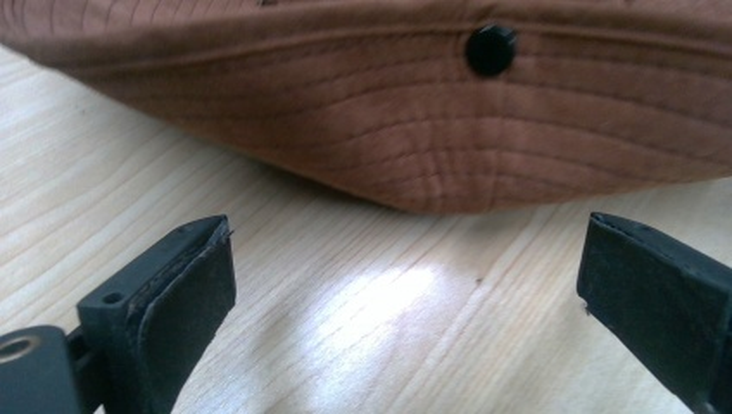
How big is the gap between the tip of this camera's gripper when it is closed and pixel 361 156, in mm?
25

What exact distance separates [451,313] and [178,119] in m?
0.103

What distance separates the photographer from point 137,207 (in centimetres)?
14.6

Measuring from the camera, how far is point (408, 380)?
113 mm

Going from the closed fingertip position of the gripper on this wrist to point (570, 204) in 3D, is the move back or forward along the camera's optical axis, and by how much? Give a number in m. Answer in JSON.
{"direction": "forward", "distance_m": 0.030}

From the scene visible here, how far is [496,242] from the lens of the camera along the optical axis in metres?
0.136

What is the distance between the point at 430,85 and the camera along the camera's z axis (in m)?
0.101

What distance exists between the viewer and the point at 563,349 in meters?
0.116

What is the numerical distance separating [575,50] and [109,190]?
169 mm

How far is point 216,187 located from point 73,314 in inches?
2.52

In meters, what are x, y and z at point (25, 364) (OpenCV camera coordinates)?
(-0.046, 0.021, 0.050)

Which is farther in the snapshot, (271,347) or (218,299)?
(271,347)

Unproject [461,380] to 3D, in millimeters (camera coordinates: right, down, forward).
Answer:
(29, 52, 113)

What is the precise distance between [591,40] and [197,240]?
101 mm

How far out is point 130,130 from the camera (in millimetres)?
168

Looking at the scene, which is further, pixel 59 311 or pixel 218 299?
pixel 59 311

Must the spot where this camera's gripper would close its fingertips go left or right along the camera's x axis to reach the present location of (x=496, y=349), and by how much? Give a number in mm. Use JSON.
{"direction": "right", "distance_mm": 31}

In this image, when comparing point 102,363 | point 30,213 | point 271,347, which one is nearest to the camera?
point 102,363

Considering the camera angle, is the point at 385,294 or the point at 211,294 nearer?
the point at 211,294

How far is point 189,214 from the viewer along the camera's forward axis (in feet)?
0.473

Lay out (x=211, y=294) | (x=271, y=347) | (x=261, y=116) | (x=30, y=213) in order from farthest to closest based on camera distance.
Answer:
(x=30, y=213) → (x=271, y=347) → (x=261, y=116) → (x=211, y=294)

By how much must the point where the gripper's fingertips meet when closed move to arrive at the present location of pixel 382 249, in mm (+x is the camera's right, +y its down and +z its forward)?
(-4, 8, 22)

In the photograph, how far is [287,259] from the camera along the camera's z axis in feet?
0.441

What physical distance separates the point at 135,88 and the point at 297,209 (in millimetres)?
66

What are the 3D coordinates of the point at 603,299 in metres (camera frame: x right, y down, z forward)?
(0.054, 0.021, 0.085)

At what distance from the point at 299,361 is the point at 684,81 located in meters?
0.129

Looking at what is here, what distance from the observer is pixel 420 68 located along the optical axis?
98 millimetres
